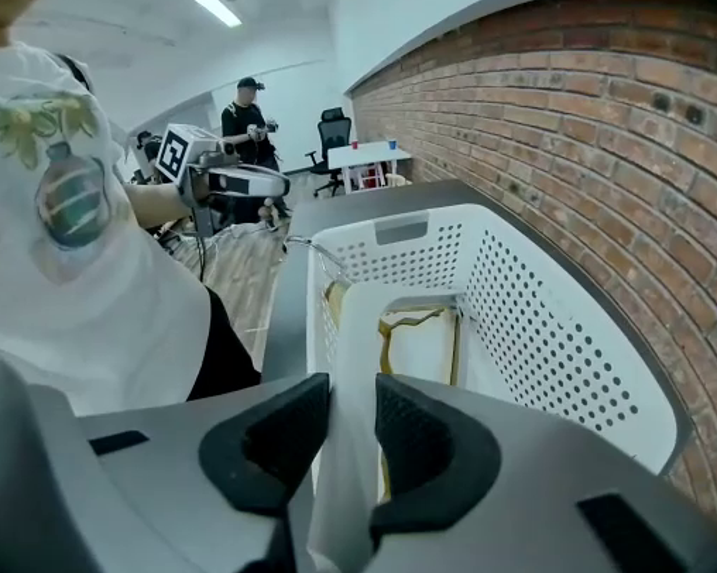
1. How far off is the white perforated basket at <541, 336> from whoever took this picture, in cm?
21 centimeters.
2. So how far away from us is point <299, 177> in this picture, in cm?
374 centimeters.
3. Next: depth of point <343, 134> minus depth of point <535, 153>. Measure in cm.
207 centimeters.
4. Range to point <242, 216>, in cm?
29 centimeters.
